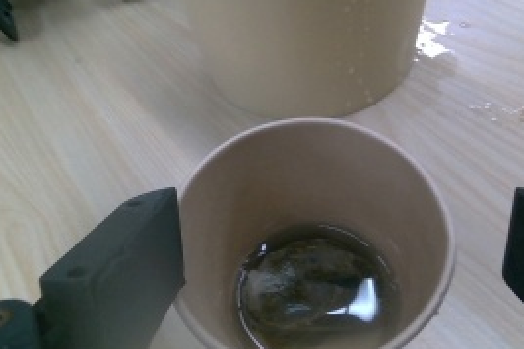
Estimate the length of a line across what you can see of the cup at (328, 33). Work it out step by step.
Real size ≈ 12.3 cm
Opposite edges: (194, 33), (416, 33)
Apparent size = 416 - 194 = 222 px
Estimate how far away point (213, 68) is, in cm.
25.2
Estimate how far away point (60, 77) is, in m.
0.291
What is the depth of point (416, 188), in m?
0.121
